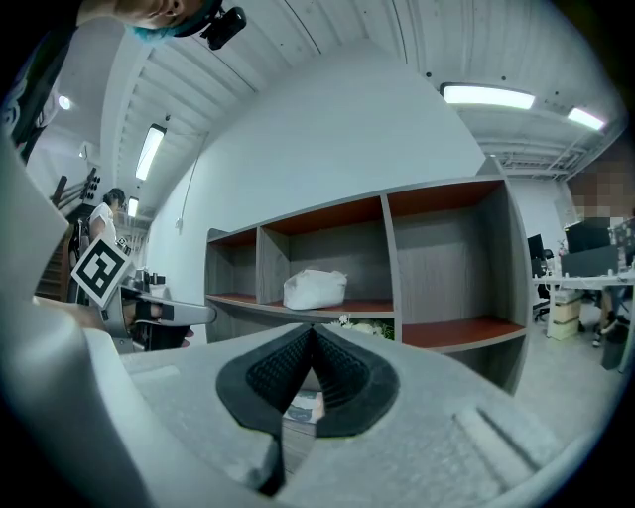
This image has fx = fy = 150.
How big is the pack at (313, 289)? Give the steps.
Real size ≈ 12.8 cm
Edges: (284, 289), (344, 289)
Apparent size = 344 - 284 = 60 px
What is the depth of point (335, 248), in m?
0.417
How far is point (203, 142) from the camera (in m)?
1.198
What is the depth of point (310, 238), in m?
0.456
